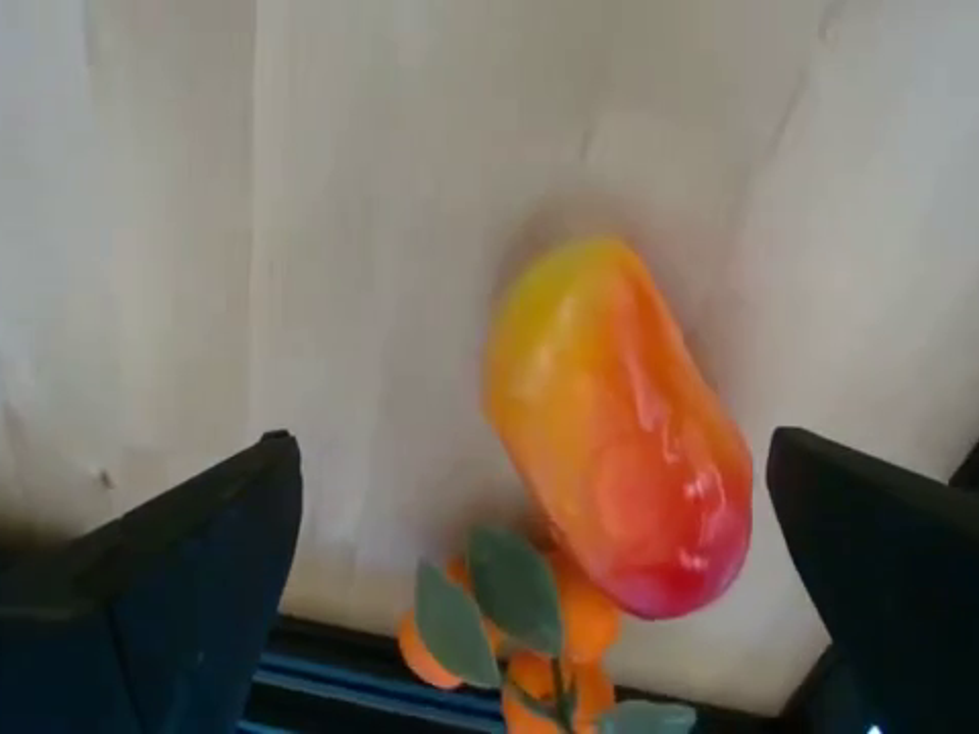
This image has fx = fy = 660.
the mango at <625, 453> sideways correction ... 3 cm to the right
range to the mango at <625, 453> ... 17 cm
